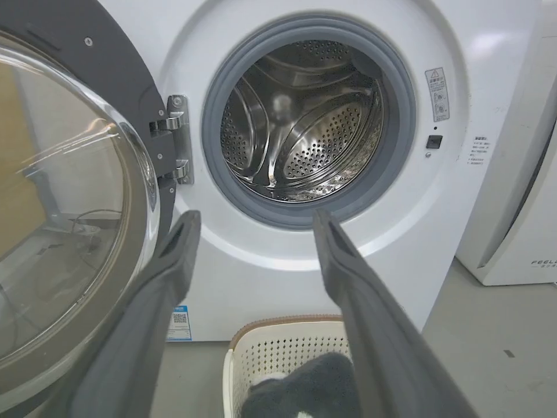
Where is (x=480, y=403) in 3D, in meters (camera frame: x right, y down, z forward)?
(0.395, 0.382, 0.558)

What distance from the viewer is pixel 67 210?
276mm

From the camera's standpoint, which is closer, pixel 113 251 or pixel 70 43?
pixel 70 43

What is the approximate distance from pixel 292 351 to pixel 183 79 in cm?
52.8

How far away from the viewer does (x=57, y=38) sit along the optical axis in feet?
0.746

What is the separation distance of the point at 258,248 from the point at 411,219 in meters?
0.285

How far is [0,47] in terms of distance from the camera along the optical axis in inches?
7.04

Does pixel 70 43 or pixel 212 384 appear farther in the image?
pixel 212 384

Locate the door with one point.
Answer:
(10, 198)

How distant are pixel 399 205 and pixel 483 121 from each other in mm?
182

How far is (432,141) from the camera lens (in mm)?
468

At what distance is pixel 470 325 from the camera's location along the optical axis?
746 mm

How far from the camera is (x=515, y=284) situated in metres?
0.871

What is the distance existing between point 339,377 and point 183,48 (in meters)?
0.558

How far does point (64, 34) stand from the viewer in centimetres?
23.2

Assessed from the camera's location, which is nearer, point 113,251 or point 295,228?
point 113,251

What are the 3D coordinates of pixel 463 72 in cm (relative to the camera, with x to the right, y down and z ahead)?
(26.7, -19.8, 40.8)

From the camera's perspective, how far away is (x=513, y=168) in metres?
0.738
